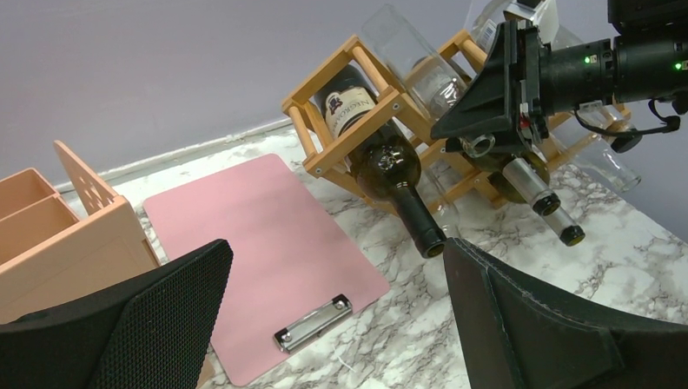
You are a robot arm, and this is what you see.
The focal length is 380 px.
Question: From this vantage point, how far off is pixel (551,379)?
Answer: 7.2 centimetres

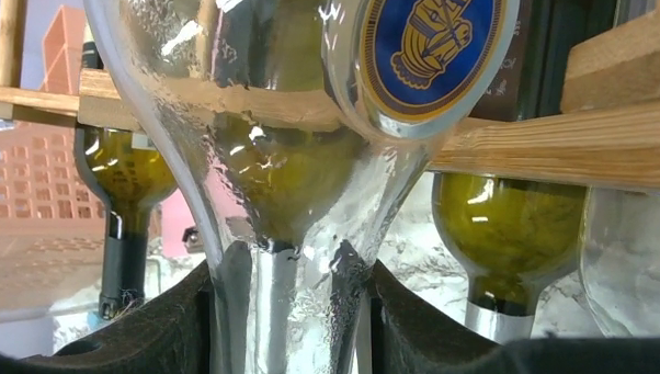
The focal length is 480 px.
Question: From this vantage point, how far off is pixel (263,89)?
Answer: 7.8 centimetres

